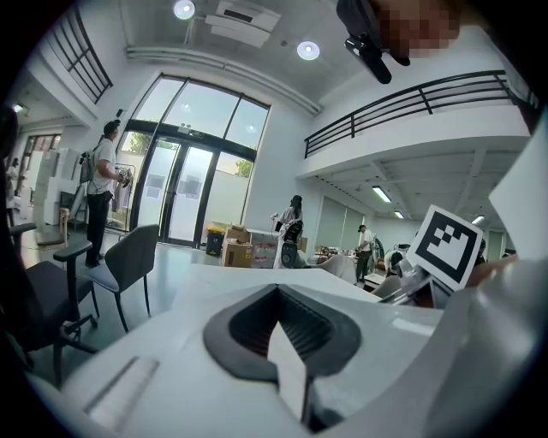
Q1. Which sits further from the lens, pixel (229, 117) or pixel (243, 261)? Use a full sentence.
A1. Between pixel (243, 261) and pixel (229, 117), the more distant from the lens is pixel (229, 117).

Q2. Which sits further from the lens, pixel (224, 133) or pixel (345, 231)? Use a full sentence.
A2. Between pixel (345, 231) and pixel (224, 133), the more distant from the lens is pixel (345, 231).

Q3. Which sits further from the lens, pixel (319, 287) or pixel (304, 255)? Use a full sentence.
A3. Between pixel (304, 255) and pixel (319, 287), the more distant from the lens is pixel (304, 255).

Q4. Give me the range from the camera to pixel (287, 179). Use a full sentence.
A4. Pixel (287, 179) lies at roughly 3.26 metres from the camera.

